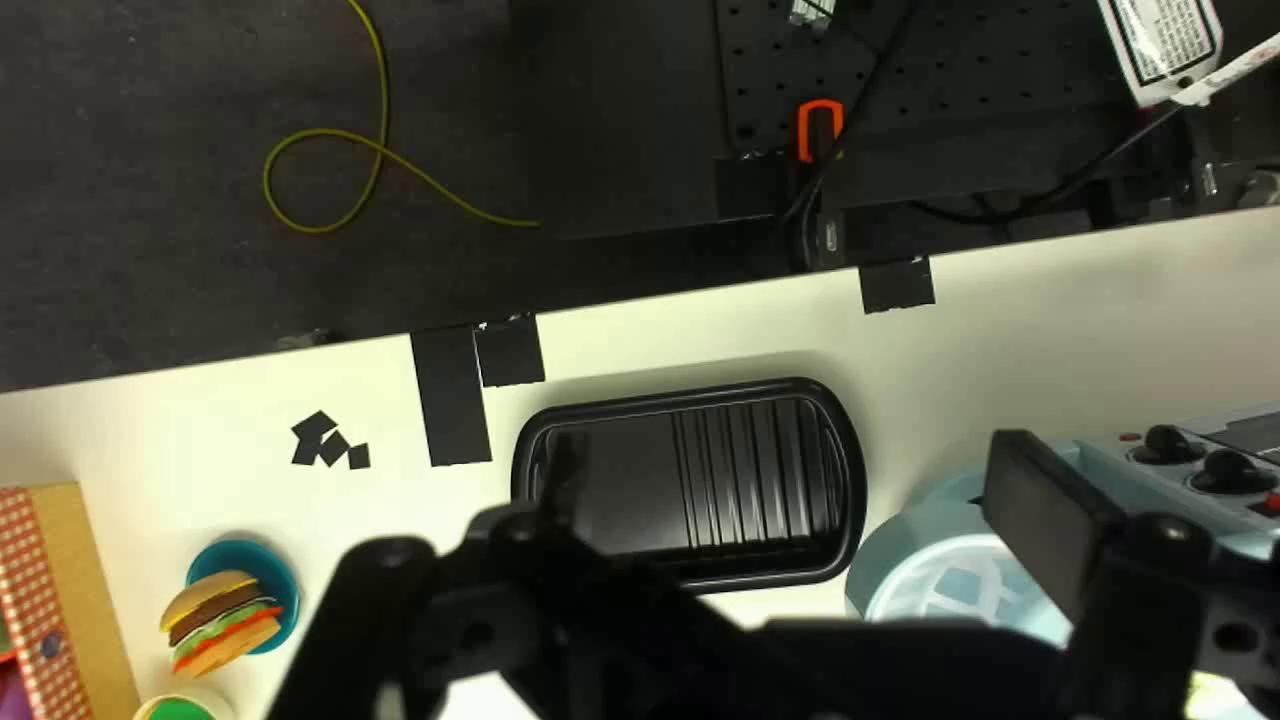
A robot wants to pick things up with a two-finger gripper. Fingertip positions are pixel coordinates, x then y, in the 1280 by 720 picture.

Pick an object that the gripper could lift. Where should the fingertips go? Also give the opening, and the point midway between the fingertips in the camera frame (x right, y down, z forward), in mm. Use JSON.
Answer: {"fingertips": [[770, 173], [866, 196]], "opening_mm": 65, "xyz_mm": [117, -119, 491]}

